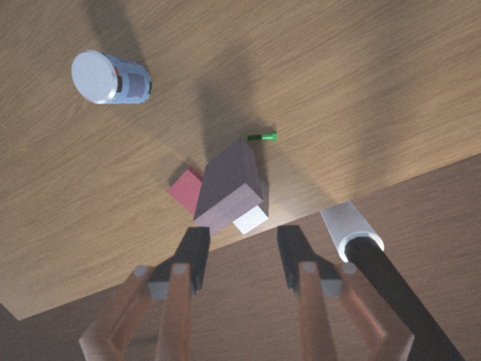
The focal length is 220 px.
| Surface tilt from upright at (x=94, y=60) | 90° |
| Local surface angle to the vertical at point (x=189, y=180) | 90° |
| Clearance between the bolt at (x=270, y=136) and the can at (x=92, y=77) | 20.5 cm |
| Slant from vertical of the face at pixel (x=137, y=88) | 0° |
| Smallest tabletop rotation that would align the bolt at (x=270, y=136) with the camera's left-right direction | 5° |
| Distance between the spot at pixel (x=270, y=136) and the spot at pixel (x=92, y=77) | 30.1 cm |
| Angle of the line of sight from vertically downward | 21° |
